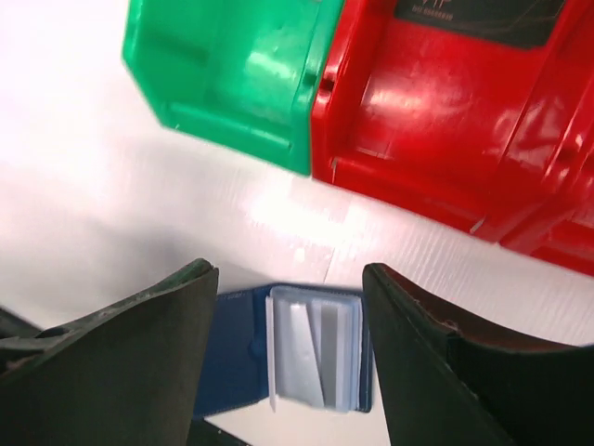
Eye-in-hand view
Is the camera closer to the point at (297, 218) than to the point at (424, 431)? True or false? false
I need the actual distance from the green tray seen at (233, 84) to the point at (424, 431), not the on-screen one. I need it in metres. 0.246
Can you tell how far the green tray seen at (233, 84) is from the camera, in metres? 0.265
